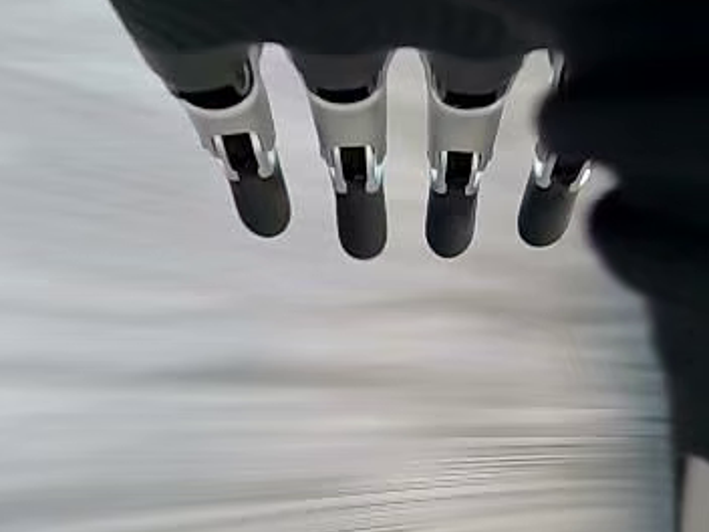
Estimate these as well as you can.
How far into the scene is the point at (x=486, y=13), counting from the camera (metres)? 0.071
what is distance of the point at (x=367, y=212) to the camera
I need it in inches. 7.6
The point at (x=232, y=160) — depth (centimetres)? 15.8
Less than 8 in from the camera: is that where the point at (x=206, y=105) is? yep
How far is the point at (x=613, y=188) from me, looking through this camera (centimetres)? 7.0
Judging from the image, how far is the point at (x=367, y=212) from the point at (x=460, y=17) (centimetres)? 11.9
